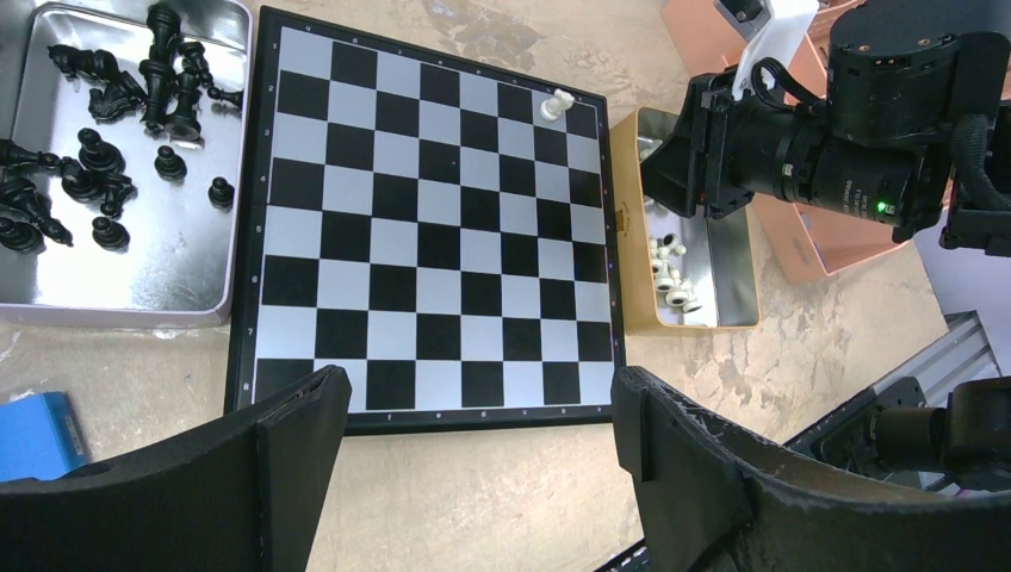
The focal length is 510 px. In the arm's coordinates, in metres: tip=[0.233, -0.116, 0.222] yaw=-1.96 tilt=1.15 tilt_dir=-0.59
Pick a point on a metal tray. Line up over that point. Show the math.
Metal tray: at (159, 285)
Where the gripper would land: (369, 408)
Gap right in the picture ≈ -0.125 m
Gap up in the picture ≈ 0.067 m
Picture right, in the arm's axes = (cos(yaw), sin(yaw)) = (cos(-1.96), sin(-1.96)) = (-0.379, -0.925)
Picture up, in the arm's axes = (-sin(yaw), cos(yaw)) = (0.925, -0.379)
Move = gap right × picture right + gap up × picture up = -0.125 × (-0.379, -0.925) + 0.067 × (0.925, -0.379) = (0.109, 0.090) m
Target = tip + move = (0.233, -0.116) + (0.109, 0.090) = (0.342, -0.026) m
Distance to move = √(0.109² + 0.090²) = 0.141 m
Lined up to begin with (within 0.02 m)? 0.141 ≥ 0.02, so no
